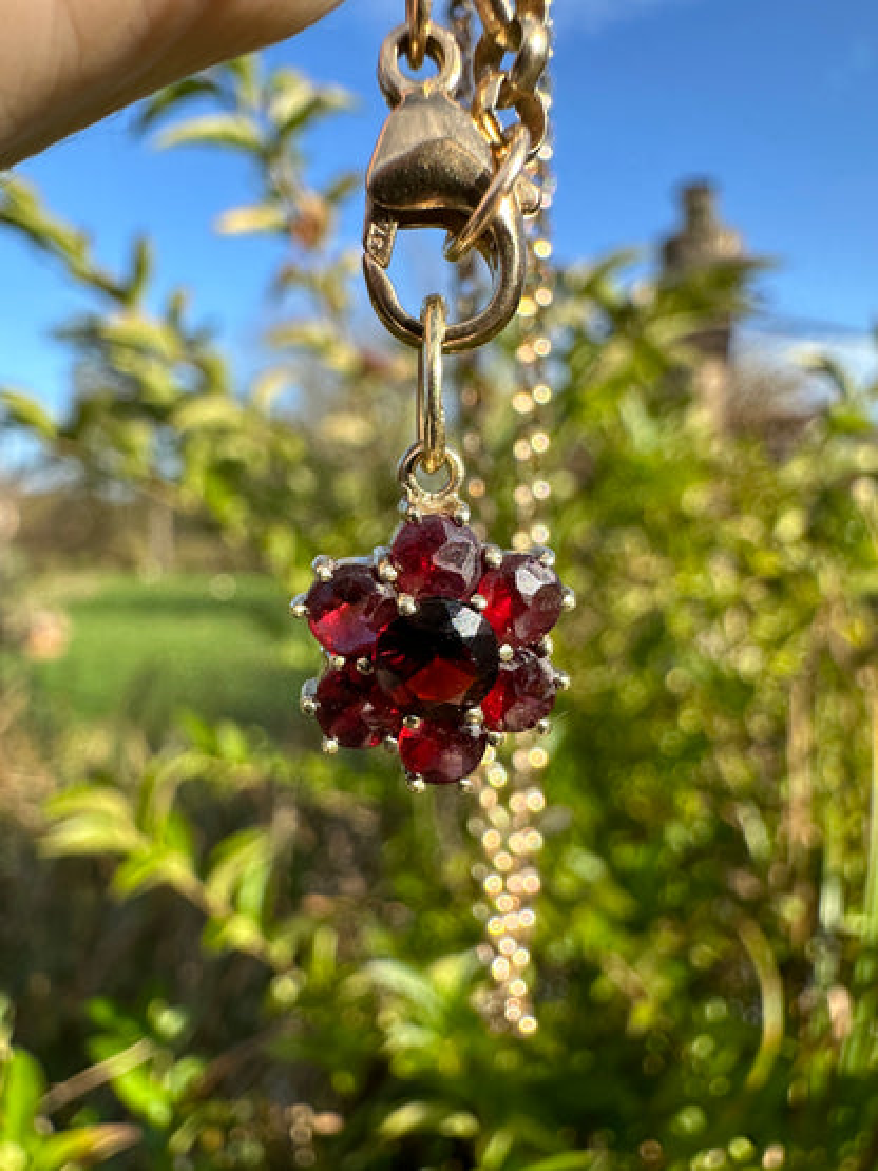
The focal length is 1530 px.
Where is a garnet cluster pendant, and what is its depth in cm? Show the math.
Location: (433, 646)
Opposite edges: (304, 709), (560, 585)
Size in the image = sqrt((560 - 304)^2 + (709 - 585)^2) = 284 px
Real size ≈ 1.1 cm
Distance = focal length * real size / size in the image = 1530 * 1.1 / 284 = 5.9 cm
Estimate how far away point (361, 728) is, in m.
0.063
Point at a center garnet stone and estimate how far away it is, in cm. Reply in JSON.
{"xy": [437, 659], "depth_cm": 6.0}
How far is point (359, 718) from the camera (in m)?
0.063
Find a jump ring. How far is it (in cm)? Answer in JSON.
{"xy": [431, 387], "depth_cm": 6.0}
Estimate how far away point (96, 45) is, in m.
0.062
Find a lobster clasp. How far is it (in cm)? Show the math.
Location: (435, 195)
Opposite edges: (406, 30), (465, 347)
Size in the image = sqrt((465 - 406)^2 + (347 - 30)^2) = 322 px
Real size ≈ 1.2 cm
Distance = focal length * real size / size in the image = 1530 * 1.2 / 322 = 5.7 cm
